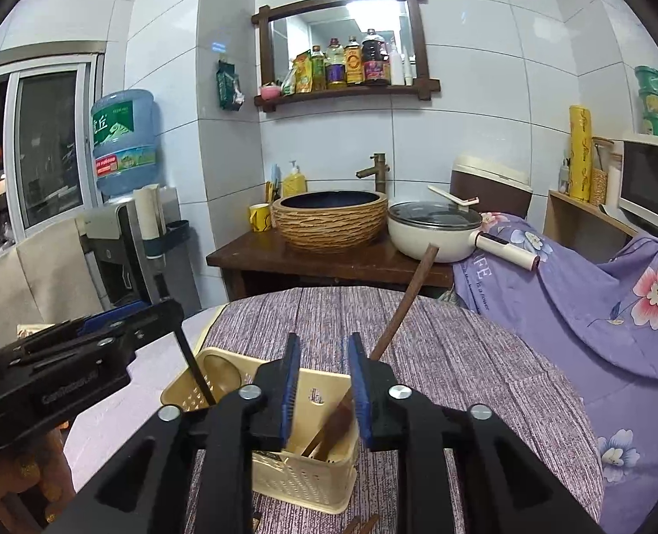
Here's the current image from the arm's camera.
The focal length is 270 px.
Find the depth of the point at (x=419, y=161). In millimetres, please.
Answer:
Maybe 980 mm.
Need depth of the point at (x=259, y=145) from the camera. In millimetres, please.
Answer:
Depth: 1126 mm.
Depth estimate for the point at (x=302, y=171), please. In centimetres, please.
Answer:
About 113.7 cm from the camera.
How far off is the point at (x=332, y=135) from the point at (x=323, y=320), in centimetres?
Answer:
Estimated: 84.2 cm.
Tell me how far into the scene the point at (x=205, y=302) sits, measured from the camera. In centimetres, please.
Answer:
It's about 108.2 cm away.
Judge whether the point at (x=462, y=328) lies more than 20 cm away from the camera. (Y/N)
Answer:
Y
